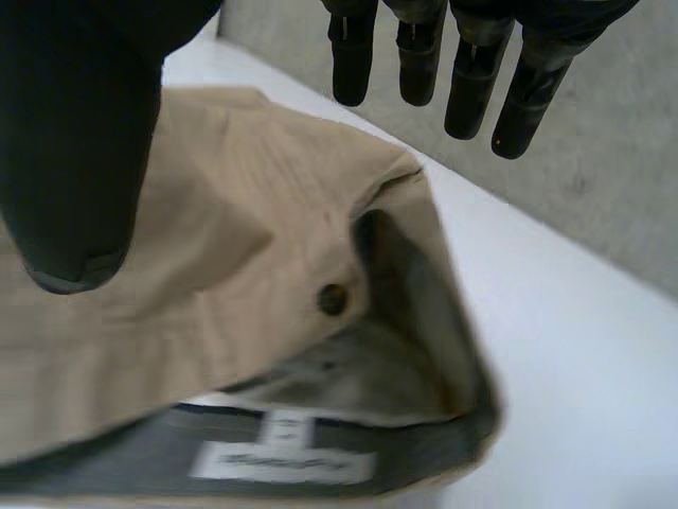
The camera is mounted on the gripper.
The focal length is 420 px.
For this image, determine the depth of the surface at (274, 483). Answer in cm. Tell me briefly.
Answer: Close to 19.5 cm.
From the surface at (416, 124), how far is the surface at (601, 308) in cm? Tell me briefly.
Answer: I get 39.5 cm.
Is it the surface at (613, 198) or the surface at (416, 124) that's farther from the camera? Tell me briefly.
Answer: The surface at (416, 124) is the more distant one.
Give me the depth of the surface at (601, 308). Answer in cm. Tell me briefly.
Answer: I'd say 46.4 cm.
